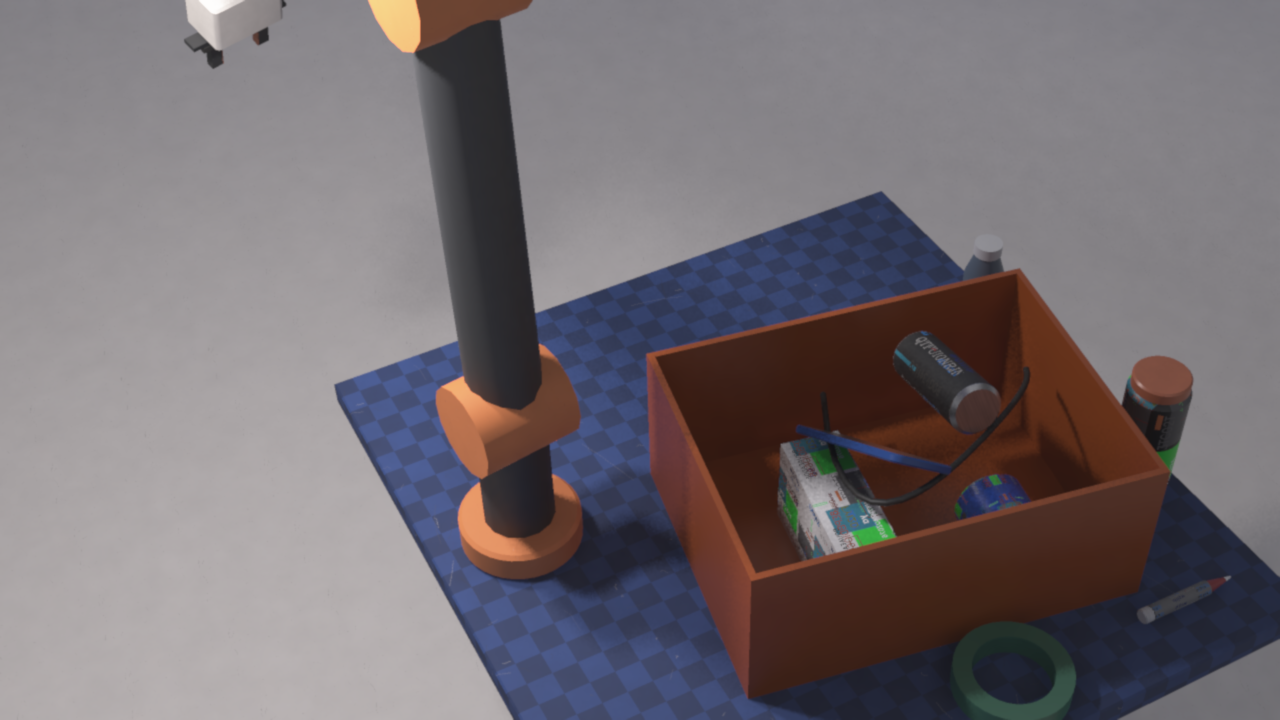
> Need depth of the can at <947, 383> from the camera. [meters] Digits only.
1.60
> The phone at <874, 449> is how far from the marker at <1179, 600> (meters)? Digits only.
0.35
> Work out how far the marker at <1179, 600> is from the camera's viewpoint. [meters] Digits only.
1.62
> how far away is pixel <514, 368> from the camera in this shot
[meters] Digits only.
1.52
> Depth reading at the phone at <874, 449> (meters)? Digits only.
1.53
> what depth is pixel <349, 430> at
[meters] Digits only.
3.09
